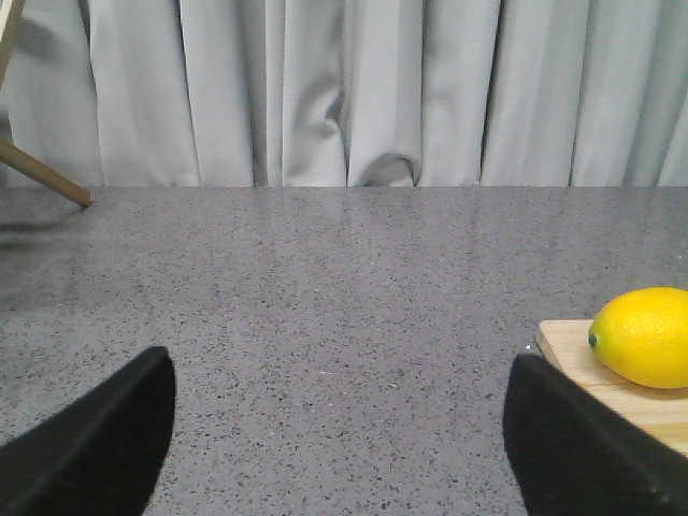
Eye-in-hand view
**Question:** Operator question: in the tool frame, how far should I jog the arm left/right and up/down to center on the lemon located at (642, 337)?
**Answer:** 19.0 centimeters to the right, then 10.5 centimeters down.

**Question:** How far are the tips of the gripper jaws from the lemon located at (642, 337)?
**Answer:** Approximately 29.1 centimeters.

